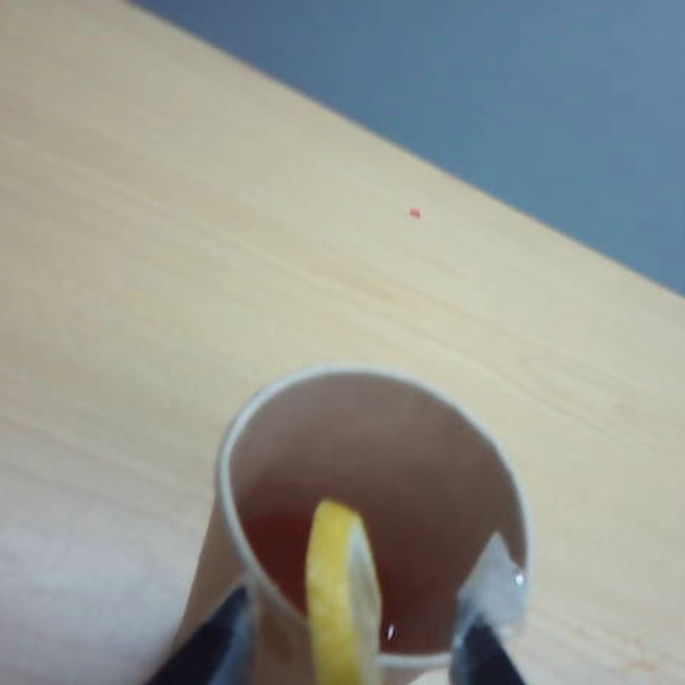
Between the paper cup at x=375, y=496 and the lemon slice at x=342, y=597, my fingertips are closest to the lemon slice.
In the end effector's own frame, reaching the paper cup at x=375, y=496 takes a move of 0.003 m to the left, 0.051 m down and 0.083 m forward.
